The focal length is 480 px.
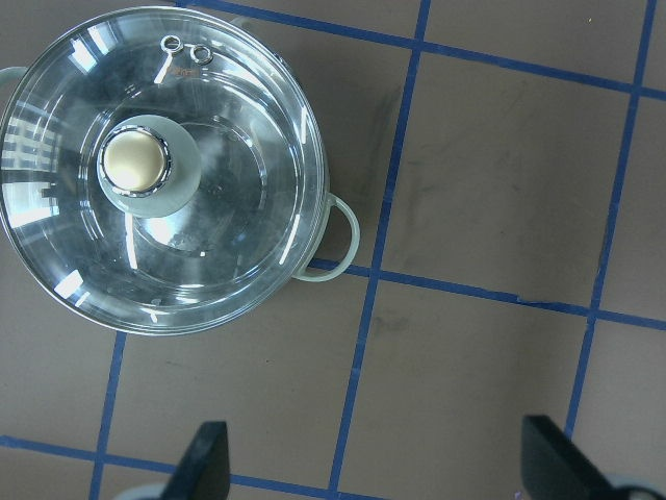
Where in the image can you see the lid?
[209,230]

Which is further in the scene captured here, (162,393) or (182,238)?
(162,393)

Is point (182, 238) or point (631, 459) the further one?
point (631, 459)

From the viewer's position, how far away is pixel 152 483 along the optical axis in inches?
19.61

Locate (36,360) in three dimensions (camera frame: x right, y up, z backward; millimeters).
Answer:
(-309, -116, -489)

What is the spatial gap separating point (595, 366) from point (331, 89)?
401 mm

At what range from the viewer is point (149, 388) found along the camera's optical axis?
1.621ft

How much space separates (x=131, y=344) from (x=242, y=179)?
21.1cm

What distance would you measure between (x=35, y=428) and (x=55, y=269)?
0.233 meters

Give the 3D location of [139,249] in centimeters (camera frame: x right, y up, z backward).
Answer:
(-17.6, -0.2, -42.4)

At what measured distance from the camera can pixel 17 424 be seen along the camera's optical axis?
1.612 ft

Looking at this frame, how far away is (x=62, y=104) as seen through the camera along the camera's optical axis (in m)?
0.372

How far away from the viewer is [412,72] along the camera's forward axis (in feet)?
1.605

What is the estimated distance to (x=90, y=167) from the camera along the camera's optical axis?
40.5 cm

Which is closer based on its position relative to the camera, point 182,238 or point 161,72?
point 161,72

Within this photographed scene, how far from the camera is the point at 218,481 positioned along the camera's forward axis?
0.132 m

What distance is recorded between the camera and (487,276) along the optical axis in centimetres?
50.1

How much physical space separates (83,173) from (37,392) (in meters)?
0.247
